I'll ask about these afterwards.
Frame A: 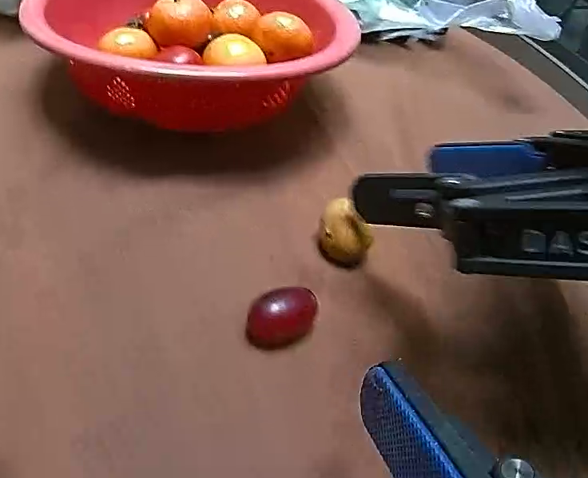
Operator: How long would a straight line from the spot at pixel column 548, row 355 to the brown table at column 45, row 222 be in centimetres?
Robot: 26.1
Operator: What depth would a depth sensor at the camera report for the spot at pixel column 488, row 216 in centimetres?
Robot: 15.1
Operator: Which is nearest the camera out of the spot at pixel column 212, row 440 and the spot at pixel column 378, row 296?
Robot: spot at pixel column 212, row 440
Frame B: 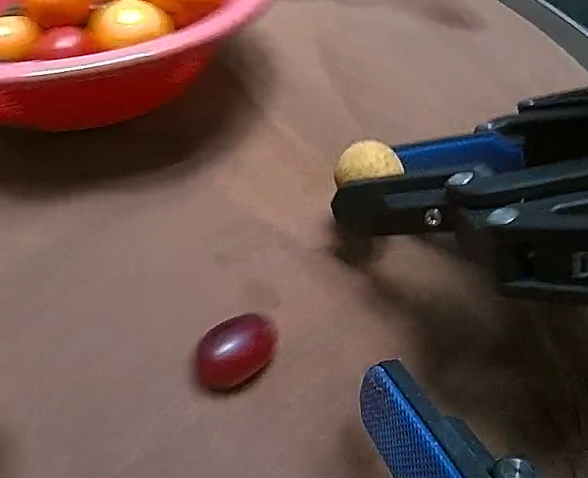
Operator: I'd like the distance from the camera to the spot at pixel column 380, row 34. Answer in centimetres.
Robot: 33.0
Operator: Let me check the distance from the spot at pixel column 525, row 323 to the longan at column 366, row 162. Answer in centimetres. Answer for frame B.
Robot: 10.1
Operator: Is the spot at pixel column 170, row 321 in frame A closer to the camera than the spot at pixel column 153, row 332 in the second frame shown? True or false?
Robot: False
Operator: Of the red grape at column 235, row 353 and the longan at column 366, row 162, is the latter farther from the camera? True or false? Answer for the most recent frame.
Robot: True
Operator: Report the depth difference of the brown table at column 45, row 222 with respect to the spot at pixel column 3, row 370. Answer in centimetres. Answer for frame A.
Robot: 5.4
